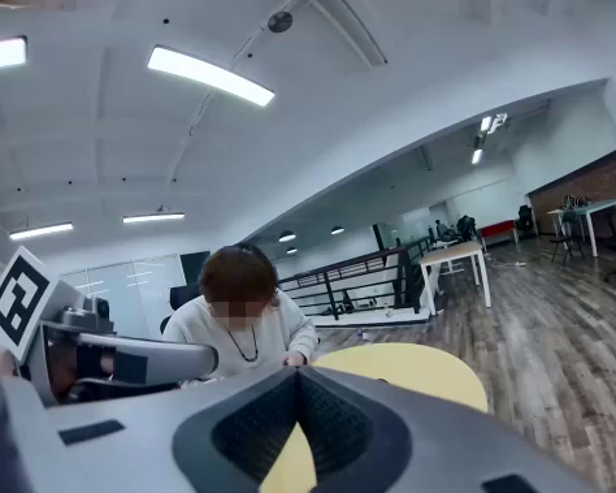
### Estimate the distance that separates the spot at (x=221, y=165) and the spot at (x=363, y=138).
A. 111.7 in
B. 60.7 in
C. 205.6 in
A.

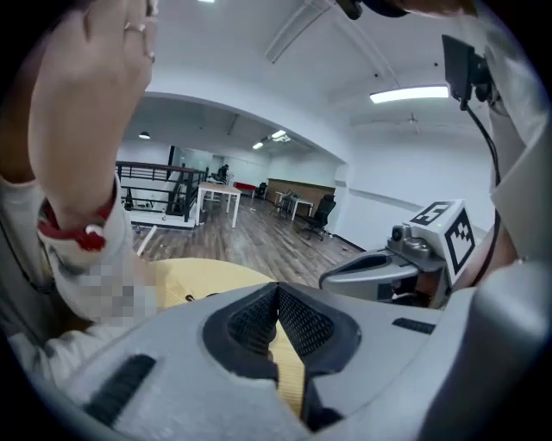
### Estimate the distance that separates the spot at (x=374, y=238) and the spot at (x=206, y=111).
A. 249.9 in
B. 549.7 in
A.

